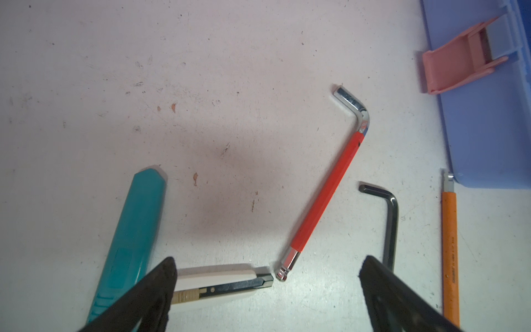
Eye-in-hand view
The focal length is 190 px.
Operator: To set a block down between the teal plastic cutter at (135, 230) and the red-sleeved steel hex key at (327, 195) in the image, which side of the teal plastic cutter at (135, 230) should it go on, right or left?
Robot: right
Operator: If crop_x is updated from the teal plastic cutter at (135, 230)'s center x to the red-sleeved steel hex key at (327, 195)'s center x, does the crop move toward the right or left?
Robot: right
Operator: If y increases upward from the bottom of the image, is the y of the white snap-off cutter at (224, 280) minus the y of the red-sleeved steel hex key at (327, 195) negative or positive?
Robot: negative
